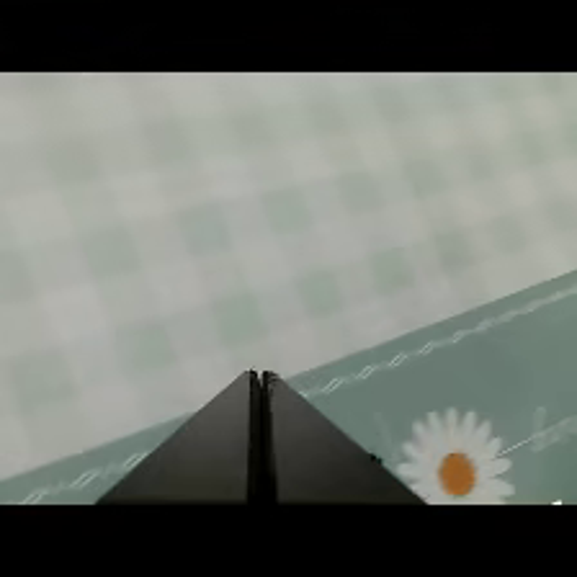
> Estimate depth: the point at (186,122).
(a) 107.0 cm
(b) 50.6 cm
(b)
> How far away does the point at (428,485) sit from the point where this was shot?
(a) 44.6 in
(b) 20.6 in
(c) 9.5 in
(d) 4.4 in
(b)
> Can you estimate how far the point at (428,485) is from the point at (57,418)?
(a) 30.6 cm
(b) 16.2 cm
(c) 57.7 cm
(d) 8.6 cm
(a)
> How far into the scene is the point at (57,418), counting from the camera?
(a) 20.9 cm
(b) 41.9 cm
(b)
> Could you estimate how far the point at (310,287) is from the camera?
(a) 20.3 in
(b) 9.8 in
(a)
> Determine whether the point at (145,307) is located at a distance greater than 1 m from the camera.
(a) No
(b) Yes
(a)
